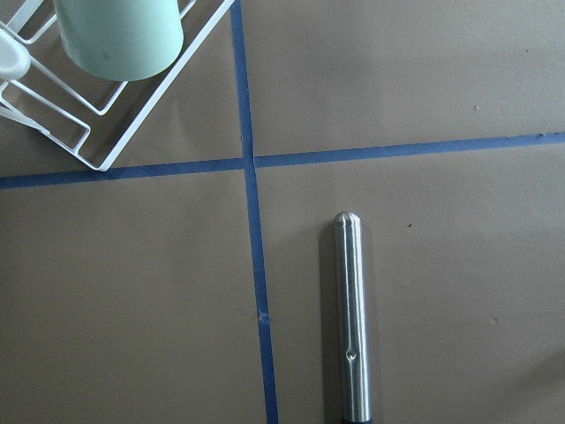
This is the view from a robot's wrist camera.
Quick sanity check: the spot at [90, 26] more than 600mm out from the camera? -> No
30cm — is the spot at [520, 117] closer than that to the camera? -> No
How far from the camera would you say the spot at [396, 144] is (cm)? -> Approx. 36.2cm
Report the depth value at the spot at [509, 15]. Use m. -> Approx. 0.368m
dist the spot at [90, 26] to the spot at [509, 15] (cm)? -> Approx. 35.0cm
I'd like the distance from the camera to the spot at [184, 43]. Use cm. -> Approx. 35.0cm
